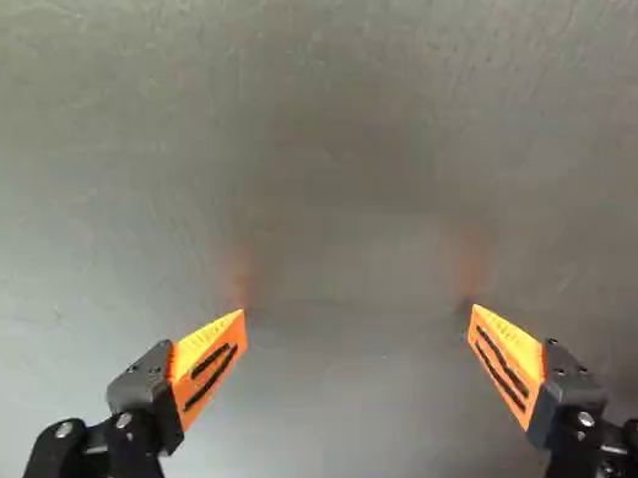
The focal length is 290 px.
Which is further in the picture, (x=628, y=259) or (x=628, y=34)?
(x=628, y=259)

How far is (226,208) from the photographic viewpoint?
0.468 feet

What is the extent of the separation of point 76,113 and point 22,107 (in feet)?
0.067

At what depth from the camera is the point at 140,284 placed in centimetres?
16.8

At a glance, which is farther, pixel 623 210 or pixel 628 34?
pixel 623 210

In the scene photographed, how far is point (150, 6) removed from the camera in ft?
0.344

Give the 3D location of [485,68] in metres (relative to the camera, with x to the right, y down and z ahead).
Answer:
(0.063, -0.065, 0.107)

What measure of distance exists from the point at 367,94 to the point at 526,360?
131 millimetres

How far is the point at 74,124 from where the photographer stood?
0.128 meters

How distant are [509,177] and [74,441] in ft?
0.650

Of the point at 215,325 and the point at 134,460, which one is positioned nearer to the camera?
the point at 134,460

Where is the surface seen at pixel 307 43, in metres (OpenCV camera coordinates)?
(-0.004, -0.069, 0.107)

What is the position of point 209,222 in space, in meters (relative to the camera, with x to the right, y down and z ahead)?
(-0.052, -0.008, 0.147)

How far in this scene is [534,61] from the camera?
104 millimetres

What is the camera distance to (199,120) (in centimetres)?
12.4

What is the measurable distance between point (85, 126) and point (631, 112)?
0.226 m

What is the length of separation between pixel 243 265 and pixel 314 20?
11.2 centimetres

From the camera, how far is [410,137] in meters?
0.121

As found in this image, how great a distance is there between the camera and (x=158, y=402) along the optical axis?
0.387ft

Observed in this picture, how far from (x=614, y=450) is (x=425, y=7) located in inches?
6.53

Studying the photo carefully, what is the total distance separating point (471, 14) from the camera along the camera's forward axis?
98 millimetres
